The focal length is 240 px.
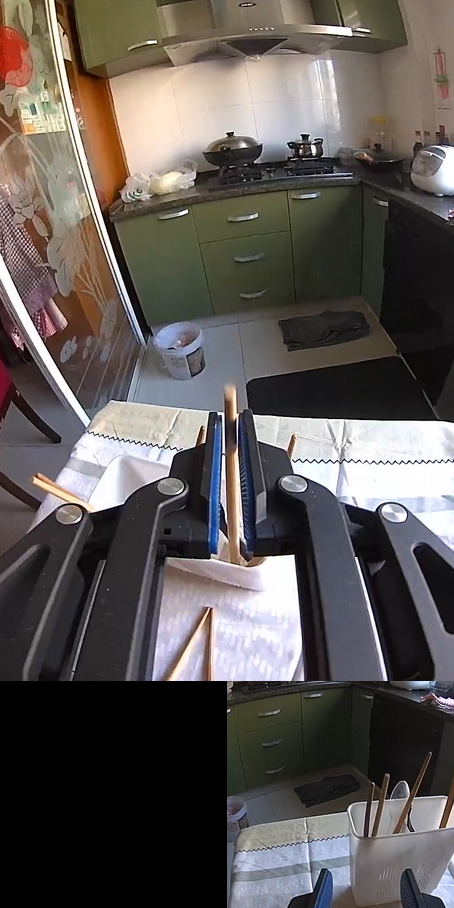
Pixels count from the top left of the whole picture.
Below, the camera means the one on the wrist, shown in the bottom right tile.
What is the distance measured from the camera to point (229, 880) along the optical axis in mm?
1196

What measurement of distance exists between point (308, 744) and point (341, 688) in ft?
1.61

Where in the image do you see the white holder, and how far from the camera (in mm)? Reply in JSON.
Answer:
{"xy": [403, 850], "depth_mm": 272}

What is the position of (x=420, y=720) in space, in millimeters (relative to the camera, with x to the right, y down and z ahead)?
(418, -400, 1210)

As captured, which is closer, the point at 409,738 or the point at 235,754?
the point at 409,738

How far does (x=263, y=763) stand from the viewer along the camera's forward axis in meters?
1.73

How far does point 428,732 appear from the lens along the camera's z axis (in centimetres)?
119.0

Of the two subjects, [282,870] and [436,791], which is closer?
[282,870]

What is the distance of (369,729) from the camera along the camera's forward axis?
1662mm

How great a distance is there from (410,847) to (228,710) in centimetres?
150.5

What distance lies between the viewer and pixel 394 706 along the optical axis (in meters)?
1.36

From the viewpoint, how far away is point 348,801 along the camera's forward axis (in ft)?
5.88

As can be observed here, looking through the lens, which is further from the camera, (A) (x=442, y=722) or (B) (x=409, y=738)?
(B) (x=409, y=738)

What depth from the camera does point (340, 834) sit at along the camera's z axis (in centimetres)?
48.5

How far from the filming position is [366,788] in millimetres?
1899

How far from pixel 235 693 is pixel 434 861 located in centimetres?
171.5

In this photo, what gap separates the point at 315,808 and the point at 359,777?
496 mm

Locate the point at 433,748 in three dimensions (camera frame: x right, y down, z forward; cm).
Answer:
(47.7, -24.4, 118.9)
